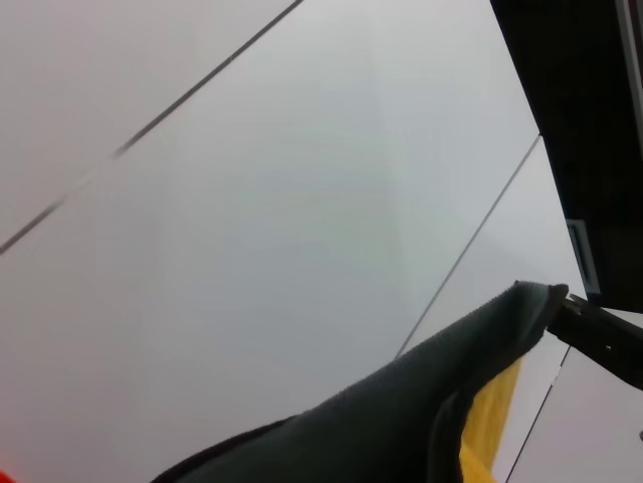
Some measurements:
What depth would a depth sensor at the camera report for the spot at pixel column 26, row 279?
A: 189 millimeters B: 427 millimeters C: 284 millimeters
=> B
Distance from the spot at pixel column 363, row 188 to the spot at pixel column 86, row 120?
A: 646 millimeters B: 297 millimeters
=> B
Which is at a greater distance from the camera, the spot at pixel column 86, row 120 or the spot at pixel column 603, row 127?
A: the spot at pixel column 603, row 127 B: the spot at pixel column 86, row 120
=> A
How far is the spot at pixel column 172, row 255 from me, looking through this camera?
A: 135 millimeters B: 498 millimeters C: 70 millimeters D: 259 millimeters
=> B
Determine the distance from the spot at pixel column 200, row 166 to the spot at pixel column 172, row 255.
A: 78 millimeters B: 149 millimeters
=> A
